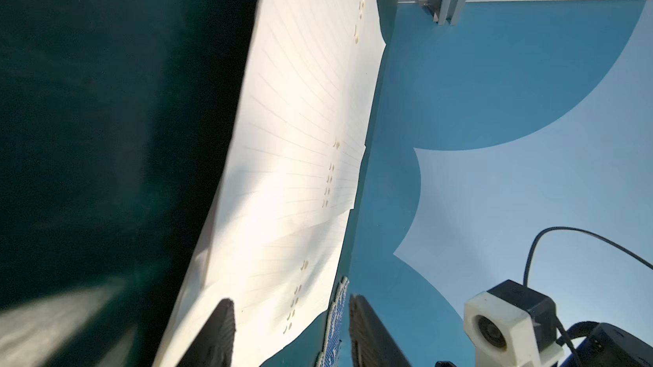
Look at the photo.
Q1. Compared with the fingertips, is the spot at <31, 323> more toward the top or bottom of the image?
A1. The spot at <31, 323> is nearer the bottom of the image than the fingertips.

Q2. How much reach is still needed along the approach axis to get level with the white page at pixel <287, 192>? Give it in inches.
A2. Something like 2.4 inches.

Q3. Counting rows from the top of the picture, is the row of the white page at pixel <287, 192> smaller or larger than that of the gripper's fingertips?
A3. The row number is smaller for the white page at pixel <287, 192>.

